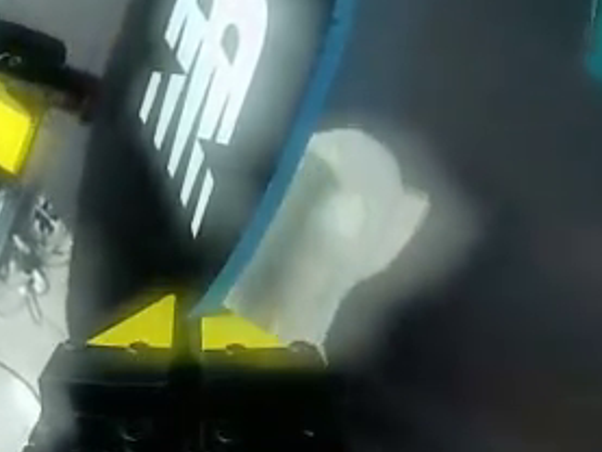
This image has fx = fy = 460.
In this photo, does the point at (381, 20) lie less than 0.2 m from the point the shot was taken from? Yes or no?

No.

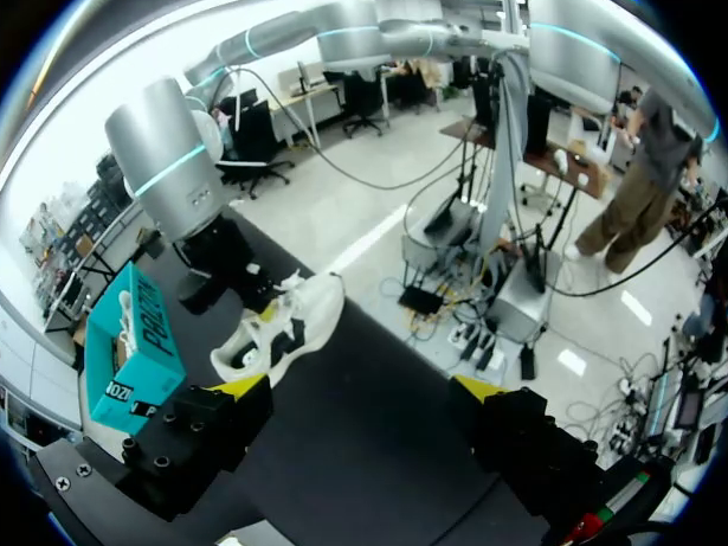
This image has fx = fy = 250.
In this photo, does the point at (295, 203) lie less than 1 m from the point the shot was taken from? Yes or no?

No.

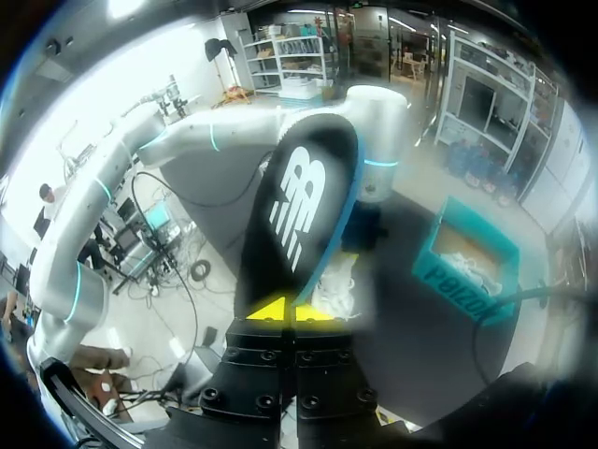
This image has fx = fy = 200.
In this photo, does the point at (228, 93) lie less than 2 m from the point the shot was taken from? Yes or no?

No.

